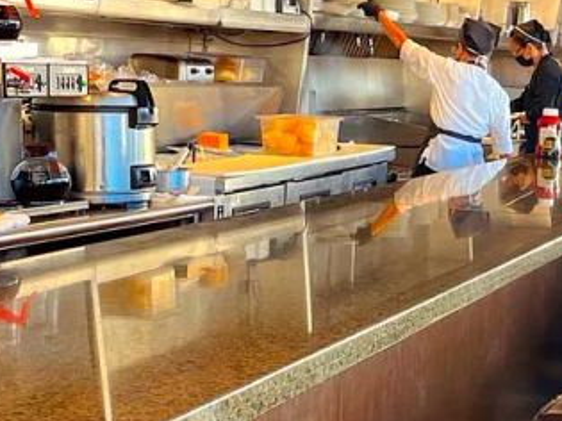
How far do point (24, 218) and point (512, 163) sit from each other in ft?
7.40

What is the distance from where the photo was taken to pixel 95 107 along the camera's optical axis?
15.9 feet

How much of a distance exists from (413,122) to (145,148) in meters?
4.19

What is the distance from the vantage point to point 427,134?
8.06 metres

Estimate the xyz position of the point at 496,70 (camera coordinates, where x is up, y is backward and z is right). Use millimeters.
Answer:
(1262, -11598, 1940)

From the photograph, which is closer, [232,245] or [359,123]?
[232,245]

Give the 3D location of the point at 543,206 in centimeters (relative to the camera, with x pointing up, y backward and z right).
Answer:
(1, -378, 77)

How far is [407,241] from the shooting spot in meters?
2.90

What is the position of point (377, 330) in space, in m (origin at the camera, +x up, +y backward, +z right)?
(-0.18, -1.94, 0.14)

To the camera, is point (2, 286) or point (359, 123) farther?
point (359, 123)

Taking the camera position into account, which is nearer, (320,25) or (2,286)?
(2,286)

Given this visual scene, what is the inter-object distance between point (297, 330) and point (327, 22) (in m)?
5.20

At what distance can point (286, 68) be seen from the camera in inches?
275

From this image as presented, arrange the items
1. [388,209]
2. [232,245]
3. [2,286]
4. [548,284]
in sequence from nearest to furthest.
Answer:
[2,286], [232,245], [388,209], [548,284]

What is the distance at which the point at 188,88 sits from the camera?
654 cm

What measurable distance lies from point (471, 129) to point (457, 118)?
0.12 metres

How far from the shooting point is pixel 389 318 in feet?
6.59

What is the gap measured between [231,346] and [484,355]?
194 cm

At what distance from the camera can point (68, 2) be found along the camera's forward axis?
505cm

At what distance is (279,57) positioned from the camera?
697cm

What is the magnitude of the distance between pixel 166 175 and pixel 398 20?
113 inches

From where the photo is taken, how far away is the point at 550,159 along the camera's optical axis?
567 cm

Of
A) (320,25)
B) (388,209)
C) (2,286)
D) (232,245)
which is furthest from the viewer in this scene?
(320,25)
